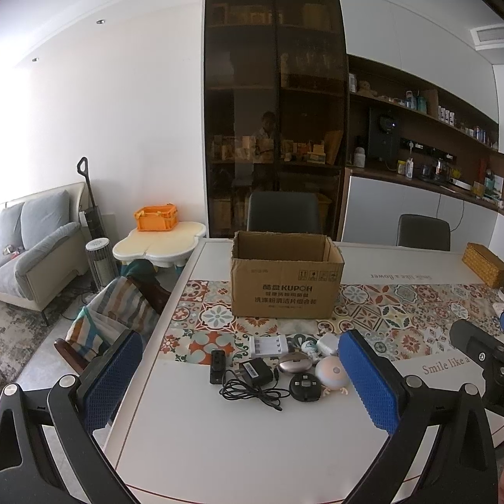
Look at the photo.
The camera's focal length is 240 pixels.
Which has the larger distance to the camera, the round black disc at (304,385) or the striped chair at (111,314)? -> striped chair
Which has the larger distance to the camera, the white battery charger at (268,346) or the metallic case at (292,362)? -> white battery charger
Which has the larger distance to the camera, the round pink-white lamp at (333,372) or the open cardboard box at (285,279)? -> open cardboard box
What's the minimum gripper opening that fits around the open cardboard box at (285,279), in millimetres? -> 231
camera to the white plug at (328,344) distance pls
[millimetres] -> 426
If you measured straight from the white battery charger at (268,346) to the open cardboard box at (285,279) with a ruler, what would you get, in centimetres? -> 14.0
